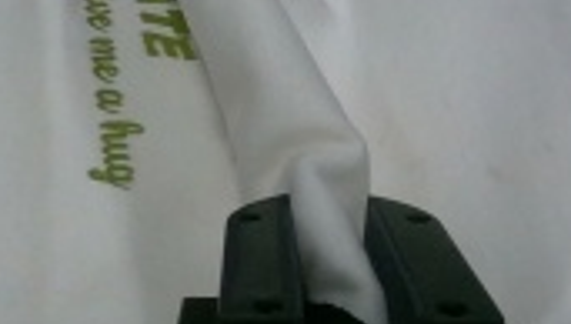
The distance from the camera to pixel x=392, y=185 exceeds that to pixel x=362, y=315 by 0.065 m.
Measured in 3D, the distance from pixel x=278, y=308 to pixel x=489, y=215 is 0.076 m.
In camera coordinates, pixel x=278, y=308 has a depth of 0.075 m.
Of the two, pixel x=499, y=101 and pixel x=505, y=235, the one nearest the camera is pixel x=505, y=235.
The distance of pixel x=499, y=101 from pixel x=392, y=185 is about 0.034 m.
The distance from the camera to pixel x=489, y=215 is 0.140 m.
